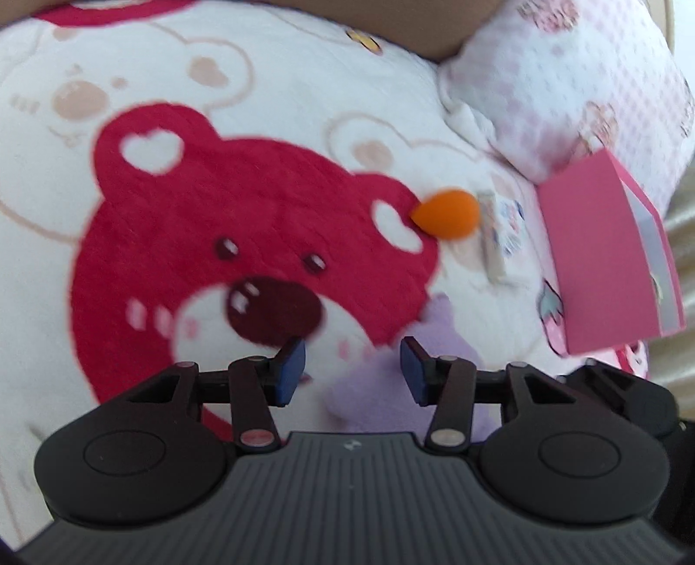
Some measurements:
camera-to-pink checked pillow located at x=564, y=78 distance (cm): 25.8
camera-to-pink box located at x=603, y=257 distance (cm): 25.1
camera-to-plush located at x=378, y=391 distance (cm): 17.7
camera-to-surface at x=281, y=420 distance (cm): 14.8
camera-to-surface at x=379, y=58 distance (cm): 27.4
